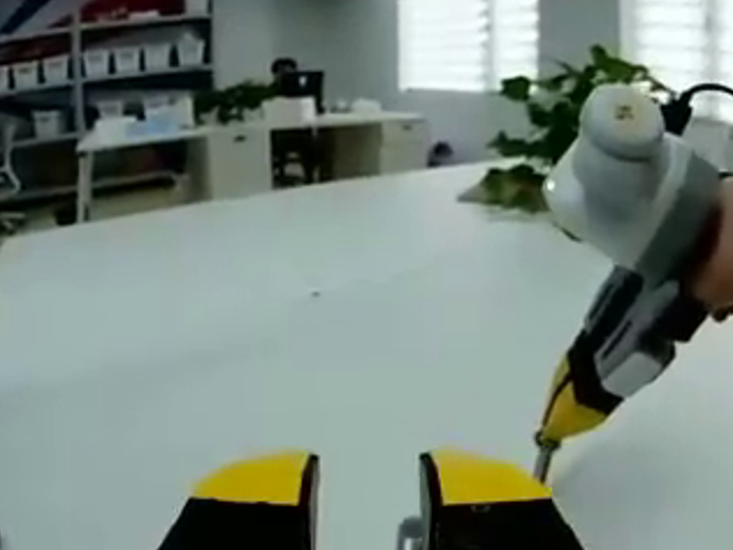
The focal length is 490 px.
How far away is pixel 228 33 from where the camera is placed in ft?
16.987

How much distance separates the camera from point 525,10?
3.057 m

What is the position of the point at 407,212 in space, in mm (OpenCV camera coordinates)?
(86, -132, 1032)

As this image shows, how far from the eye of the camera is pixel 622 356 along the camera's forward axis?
22.0 cm

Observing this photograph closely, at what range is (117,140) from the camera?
2.834 m

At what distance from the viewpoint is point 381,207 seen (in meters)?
1.065

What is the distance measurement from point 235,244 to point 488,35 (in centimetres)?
340.3

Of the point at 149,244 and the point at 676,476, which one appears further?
the point at 149,244

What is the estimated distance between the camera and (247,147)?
120.90 inches

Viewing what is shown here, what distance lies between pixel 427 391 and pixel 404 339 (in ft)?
0.325

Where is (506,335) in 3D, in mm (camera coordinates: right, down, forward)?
(159, 70, 539)

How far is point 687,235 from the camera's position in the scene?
186mm

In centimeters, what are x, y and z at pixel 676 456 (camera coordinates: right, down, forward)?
(25.5, 15.5, 32.9)

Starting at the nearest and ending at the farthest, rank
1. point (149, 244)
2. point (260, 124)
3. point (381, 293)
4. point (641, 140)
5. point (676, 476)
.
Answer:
point (641, 140), point (676, 476), point (381, 293), point (149, 244), point (260, 124)

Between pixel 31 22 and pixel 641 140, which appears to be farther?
pixel 31 22

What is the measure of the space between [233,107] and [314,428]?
137.75 inches

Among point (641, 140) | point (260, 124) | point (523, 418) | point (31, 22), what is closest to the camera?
point (641, 140)

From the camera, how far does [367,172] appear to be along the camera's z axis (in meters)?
3.727

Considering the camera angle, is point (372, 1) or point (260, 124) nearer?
point (260, 124)

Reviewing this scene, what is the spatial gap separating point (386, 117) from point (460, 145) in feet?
2.744

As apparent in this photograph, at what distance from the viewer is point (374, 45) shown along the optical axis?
4852mm

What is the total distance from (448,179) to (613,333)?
1132 millimetres

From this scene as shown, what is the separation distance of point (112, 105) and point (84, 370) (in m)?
5.395
